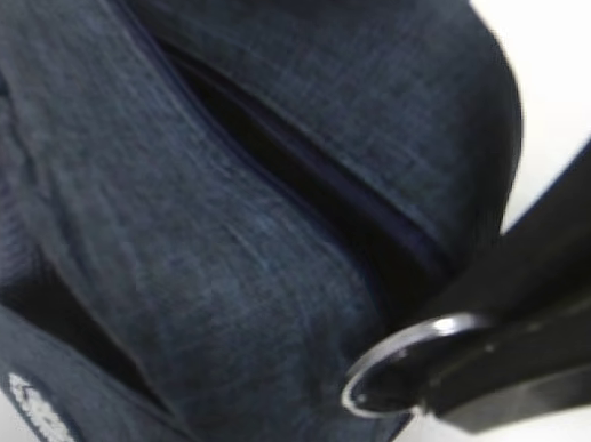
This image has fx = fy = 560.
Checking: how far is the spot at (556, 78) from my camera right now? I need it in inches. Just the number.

14.0

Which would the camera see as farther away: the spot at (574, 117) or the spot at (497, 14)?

spot at (497, 14)

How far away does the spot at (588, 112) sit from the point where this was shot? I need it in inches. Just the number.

13.4

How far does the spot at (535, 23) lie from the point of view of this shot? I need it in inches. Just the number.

15.1

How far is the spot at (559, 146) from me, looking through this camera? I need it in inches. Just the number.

12.9

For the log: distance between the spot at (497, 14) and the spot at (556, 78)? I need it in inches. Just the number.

2.7

